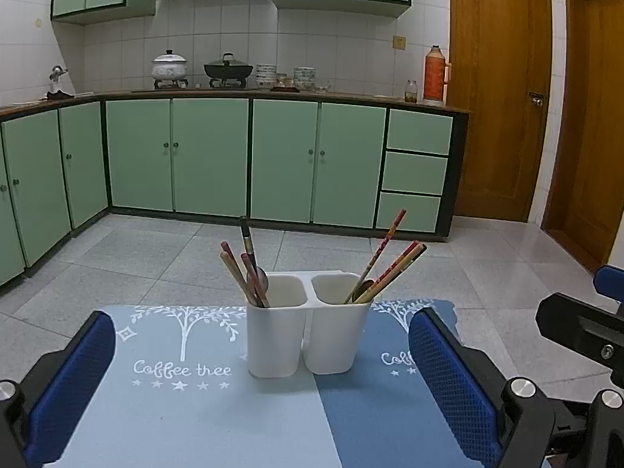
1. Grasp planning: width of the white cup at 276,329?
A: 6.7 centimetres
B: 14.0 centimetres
A: 6.7 centimetres
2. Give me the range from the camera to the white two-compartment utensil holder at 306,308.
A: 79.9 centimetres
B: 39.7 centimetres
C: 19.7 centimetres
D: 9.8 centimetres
B: 39.7 centimetres
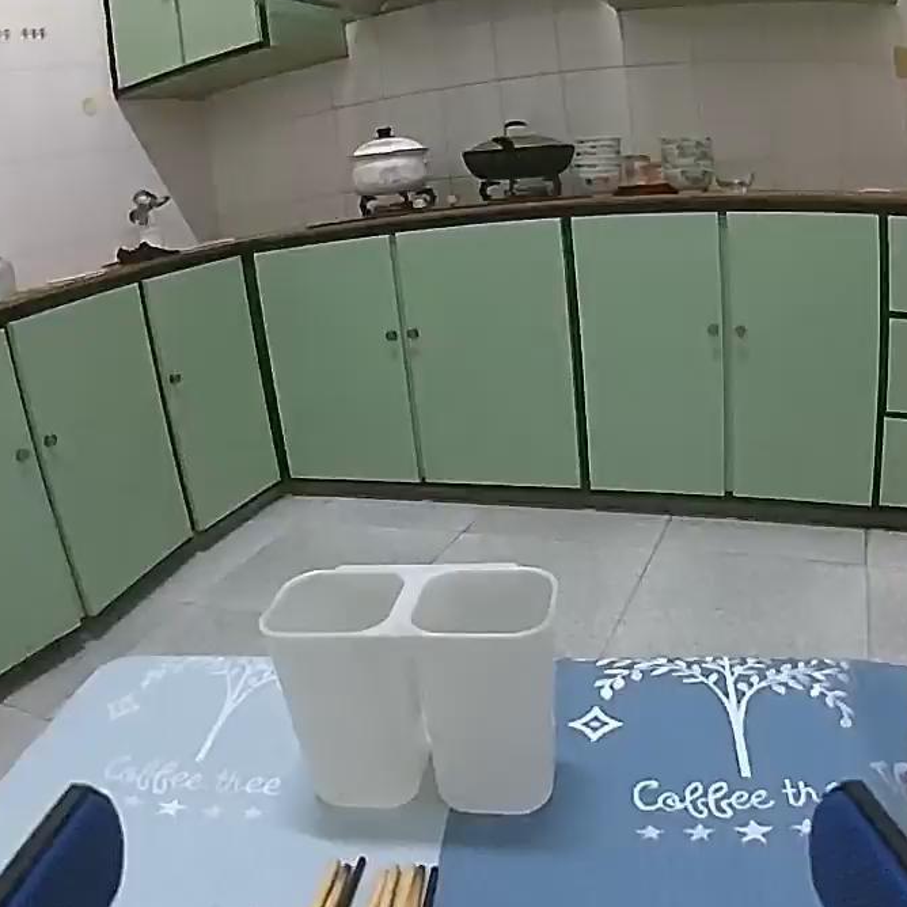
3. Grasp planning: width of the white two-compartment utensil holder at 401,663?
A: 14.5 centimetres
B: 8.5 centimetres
A: 14.5 centimetres
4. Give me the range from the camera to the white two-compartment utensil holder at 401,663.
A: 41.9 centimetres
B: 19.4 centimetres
A: 41.9 centimetres
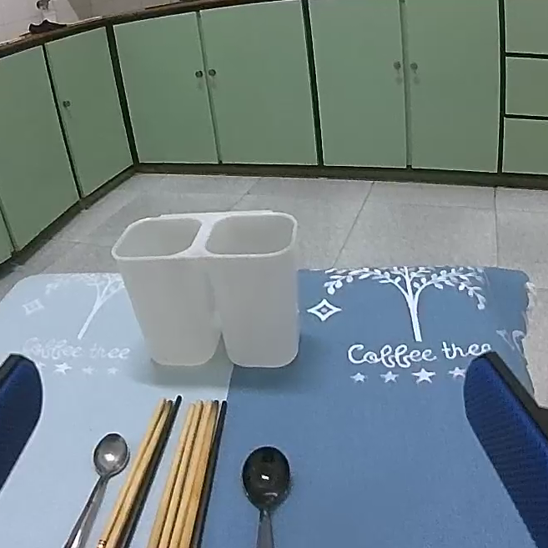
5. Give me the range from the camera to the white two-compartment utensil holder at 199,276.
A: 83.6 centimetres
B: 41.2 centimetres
B: 41.2 centimetres
